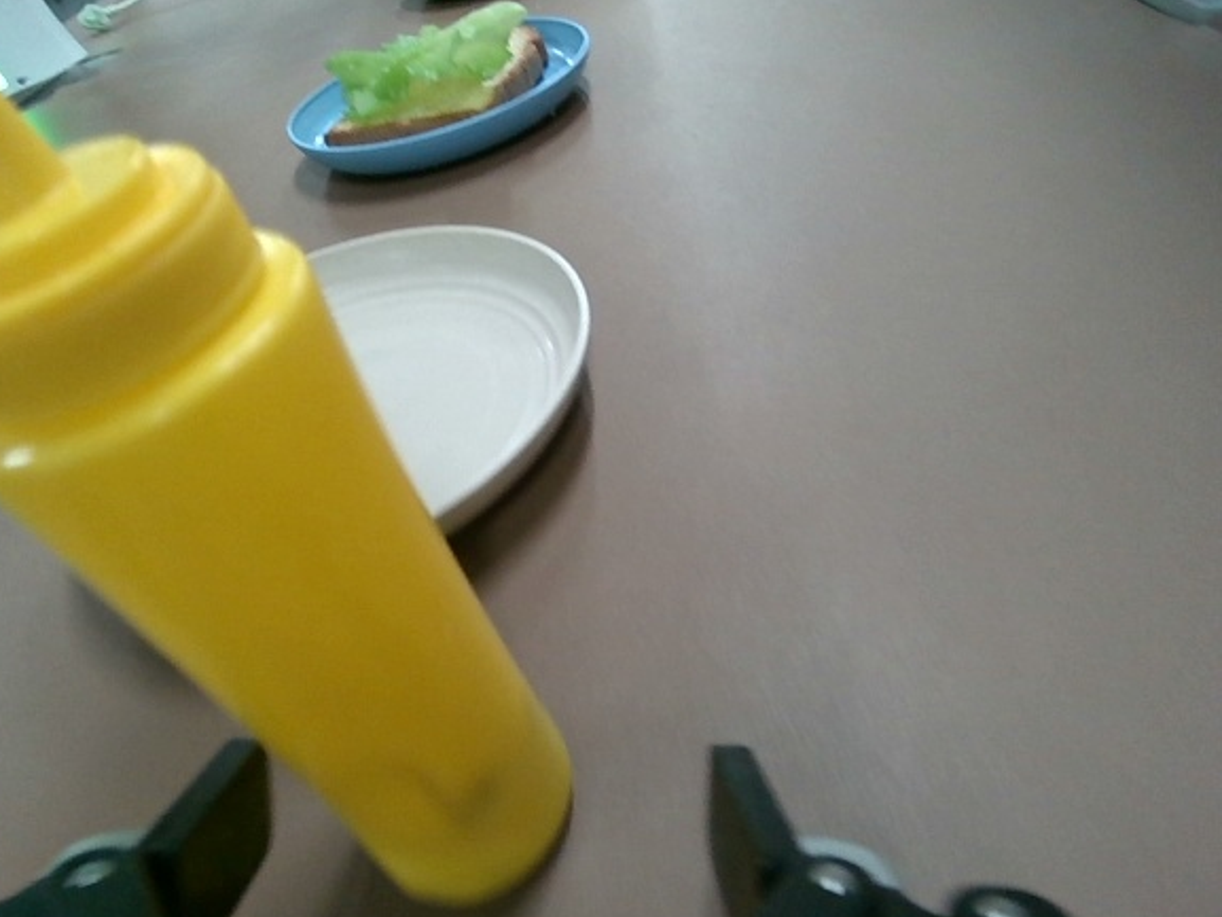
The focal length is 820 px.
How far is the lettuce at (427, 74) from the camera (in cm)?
49.6
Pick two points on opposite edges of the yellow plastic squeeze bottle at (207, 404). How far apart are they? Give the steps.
Actual size ~ 4.4 cm
Endpoints: (64, 557), (317, 289)
Apparent size = sqrt((317 - 64)**2 + (557 - 289)**2) = 369 px
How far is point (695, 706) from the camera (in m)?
0.193
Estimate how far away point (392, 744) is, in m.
0.127
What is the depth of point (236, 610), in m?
0.101
